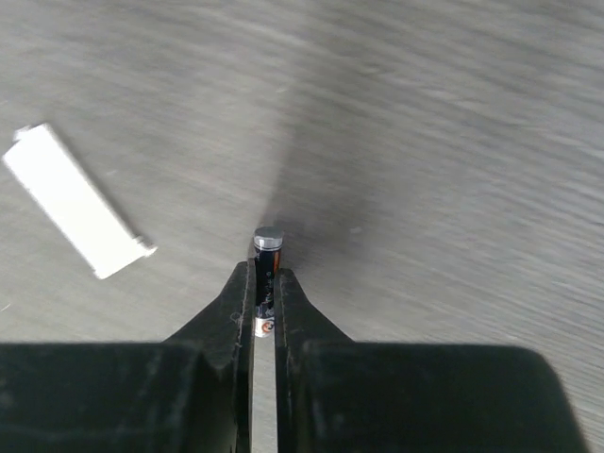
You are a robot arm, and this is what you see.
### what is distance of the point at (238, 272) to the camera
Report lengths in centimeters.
Close to 13.1 cm.

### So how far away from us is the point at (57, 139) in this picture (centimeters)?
About 14.6 cm.

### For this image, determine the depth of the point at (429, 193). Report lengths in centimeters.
It's roughly 13.6 cm from the lens.

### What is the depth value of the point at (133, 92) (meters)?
Roughly 0.135 m.

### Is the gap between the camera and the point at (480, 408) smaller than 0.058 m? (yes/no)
yes

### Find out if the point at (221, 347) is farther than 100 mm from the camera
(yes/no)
no

